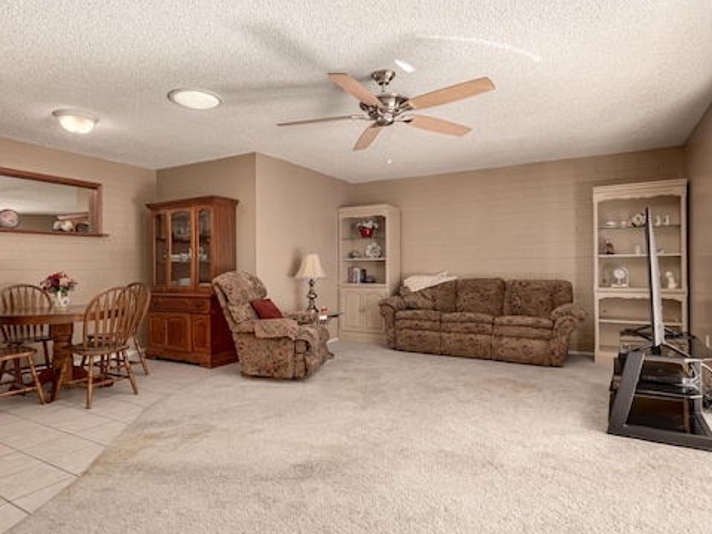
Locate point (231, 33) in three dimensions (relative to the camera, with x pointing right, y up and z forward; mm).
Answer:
(-714, 1325, 2575)

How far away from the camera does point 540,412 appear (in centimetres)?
351

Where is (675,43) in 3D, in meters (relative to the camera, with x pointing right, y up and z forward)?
(1.90, 1.34, 2.92)

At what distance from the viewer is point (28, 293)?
178 inches

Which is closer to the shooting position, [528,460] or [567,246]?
[528,460]

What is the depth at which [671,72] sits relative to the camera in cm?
335

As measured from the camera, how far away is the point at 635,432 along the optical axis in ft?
9.84

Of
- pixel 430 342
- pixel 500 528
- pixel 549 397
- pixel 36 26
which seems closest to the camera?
pixel 500 528

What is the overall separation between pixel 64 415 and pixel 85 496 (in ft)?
4.87

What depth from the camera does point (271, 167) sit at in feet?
18.2

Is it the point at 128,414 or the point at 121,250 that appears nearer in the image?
the point at 128,414

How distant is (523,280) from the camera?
19.8 ft

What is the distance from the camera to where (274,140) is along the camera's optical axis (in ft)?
15.8

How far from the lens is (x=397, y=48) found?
2836mm

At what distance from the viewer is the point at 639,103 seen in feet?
13.1

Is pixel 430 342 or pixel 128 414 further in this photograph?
pixel 430 342

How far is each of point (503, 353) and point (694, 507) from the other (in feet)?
10.6

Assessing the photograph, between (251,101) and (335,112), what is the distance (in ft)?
2.42

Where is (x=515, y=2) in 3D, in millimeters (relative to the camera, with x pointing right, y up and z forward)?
(793, 1335, 2399)

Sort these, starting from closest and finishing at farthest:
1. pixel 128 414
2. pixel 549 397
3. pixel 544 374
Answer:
pixel 128 414, pixel 549 397, pixel 544 374

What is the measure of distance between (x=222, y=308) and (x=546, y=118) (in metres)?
3.60

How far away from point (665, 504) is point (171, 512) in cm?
217

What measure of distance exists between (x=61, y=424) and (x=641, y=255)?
232 inches
